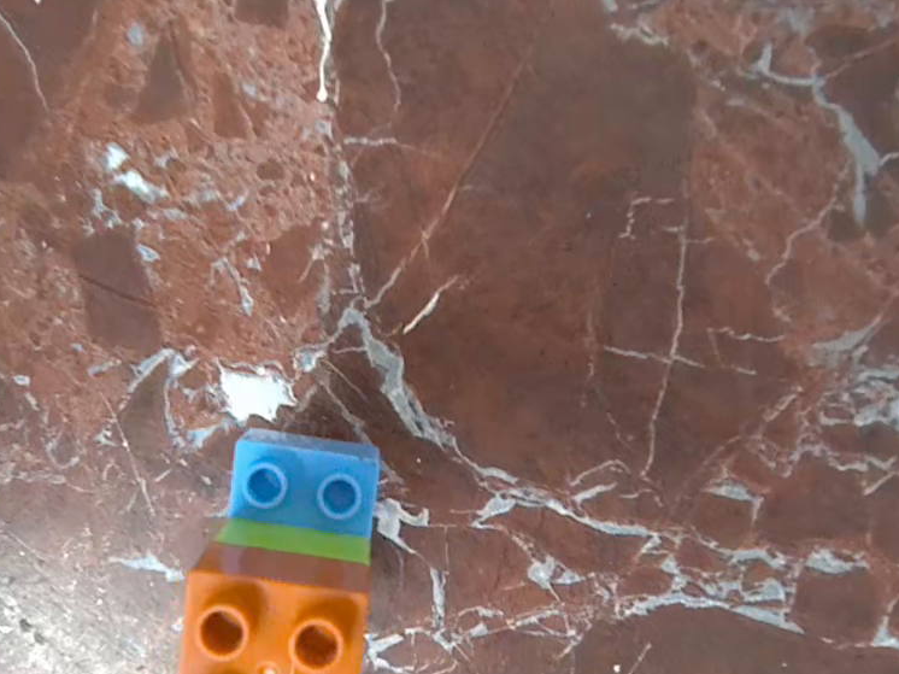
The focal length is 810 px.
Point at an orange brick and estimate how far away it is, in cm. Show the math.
Position in the image: (270, 655)
Endpoints: (183, 645), (359, 670)
Size in the image = √((359 − 183)² + (670 − 645)²) = 178 px
True size ≈ 3.1 cm
Distance from the camera = focal length × true size ÷ size in the image = 810 × 3.1 ÷ 178 = 14.1 cm
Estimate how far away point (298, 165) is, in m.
0.223
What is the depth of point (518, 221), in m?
0.226
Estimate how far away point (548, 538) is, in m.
0.238
